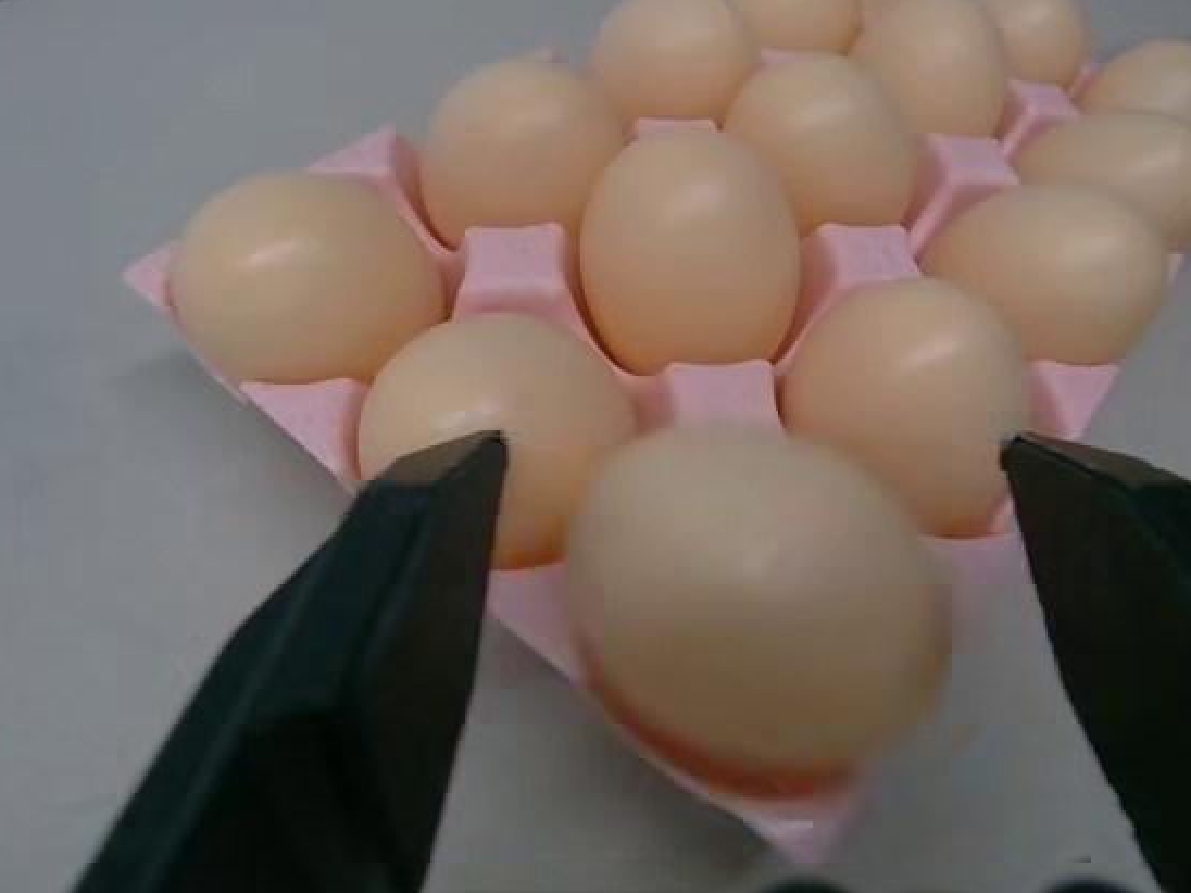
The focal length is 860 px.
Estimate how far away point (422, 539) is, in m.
0.073
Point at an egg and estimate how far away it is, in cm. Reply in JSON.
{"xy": [759, 594], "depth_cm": 9.5}
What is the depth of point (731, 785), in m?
0.102
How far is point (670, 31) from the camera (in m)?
0.174
